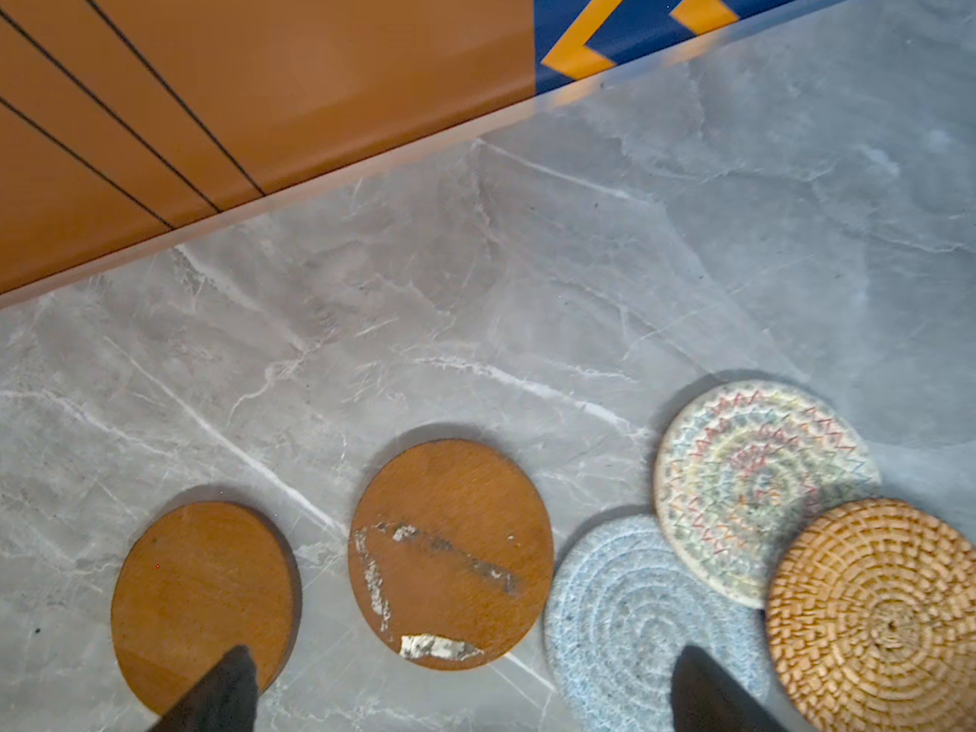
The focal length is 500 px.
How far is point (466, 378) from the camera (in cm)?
29.0
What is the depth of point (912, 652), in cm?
22.8
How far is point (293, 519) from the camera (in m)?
0.289
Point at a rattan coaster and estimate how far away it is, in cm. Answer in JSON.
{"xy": [889, 610], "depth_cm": 23.0}
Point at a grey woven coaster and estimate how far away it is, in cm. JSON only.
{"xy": [630, 607], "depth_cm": 25.2}
